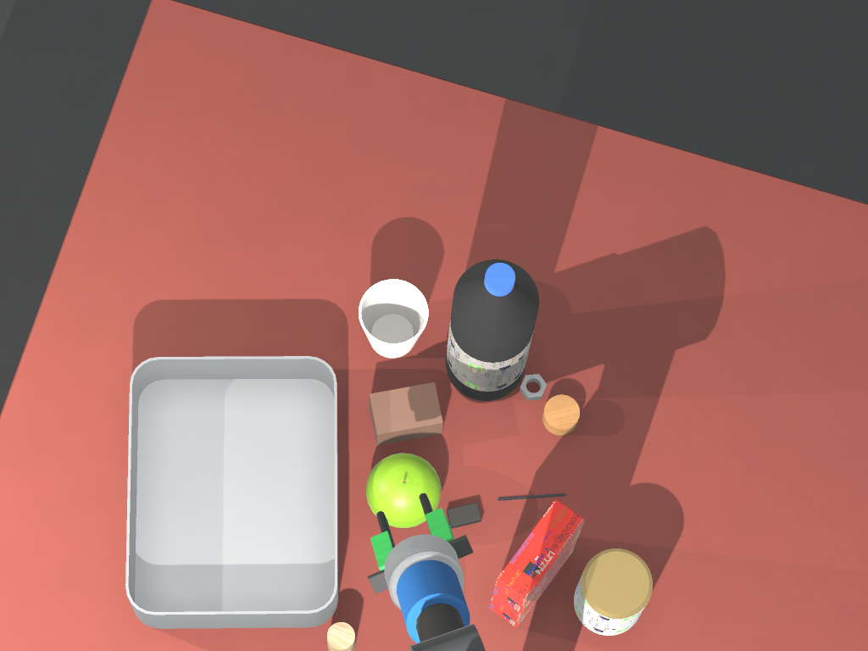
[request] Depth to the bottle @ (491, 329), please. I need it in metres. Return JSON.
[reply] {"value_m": 2.65}
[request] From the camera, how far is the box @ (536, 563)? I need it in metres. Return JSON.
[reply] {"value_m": 2.66}
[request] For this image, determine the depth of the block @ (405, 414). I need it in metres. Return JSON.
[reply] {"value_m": 2.83}
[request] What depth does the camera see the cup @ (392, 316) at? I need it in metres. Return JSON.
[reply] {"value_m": 2.90}
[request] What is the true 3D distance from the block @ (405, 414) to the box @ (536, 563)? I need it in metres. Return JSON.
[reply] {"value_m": 0.26}
